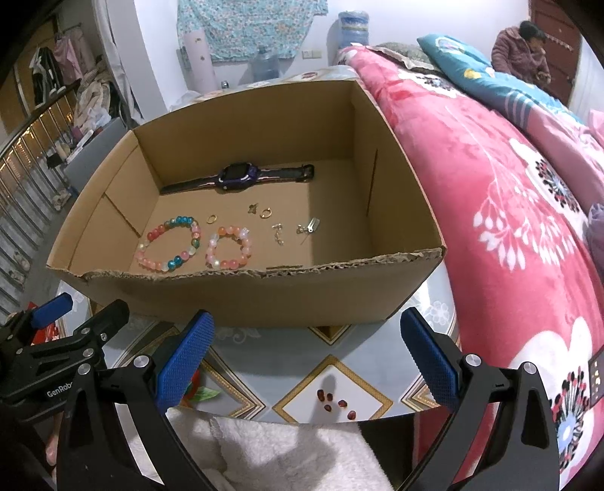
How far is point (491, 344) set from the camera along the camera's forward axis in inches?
5.36

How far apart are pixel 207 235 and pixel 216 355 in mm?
128

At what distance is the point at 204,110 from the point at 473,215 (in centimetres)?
32.2

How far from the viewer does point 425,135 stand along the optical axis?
0.27 metres

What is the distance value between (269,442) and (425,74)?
0.87m

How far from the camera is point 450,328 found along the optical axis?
0.532 feet

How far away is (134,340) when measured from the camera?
171mm

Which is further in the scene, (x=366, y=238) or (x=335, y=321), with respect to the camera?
(x=366, y=238)

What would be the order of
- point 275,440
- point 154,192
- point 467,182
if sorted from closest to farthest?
point 275,440
point 467,182
point 154,192

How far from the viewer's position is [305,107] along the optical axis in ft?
0.70

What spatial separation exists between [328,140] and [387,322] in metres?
0.21

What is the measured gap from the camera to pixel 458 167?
8.95 inches

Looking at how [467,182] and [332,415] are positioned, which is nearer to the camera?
[332,415]

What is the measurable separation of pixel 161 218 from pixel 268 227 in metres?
0.16

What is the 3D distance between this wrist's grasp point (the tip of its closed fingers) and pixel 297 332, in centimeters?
5.4

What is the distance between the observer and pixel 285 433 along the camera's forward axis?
0.437 feet

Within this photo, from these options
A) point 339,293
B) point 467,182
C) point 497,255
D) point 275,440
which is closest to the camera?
point 339,293

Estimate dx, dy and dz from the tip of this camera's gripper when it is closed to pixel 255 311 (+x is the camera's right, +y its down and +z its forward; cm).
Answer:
(-3.1, -0.2, 0.0)

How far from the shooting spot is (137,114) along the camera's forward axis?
129.0cm

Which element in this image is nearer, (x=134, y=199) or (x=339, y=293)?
(x=339, y=293)

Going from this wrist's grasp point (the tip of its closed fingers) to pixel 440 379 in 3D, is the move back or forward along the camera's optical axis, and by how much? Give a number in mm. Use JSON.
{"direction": "back", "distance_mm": 65}

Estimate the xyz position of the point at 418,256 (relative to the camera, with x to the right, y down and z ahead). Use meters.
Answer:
(0.042, 0.002, 0.079)

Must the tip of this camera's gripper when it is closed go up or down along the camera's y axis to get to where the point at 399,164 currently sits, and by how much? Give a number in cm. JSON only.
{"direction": "up", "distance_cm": 8.8}

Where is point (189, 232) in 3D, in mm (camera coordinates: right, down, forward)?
(-134, -23, 237)

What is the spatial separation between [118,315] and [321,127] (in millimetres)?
261

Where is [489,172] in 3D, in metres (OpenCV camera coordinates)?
(0.237, -0.103, 0.213)

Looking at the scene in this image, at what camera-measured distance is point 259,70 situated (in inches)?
61.73
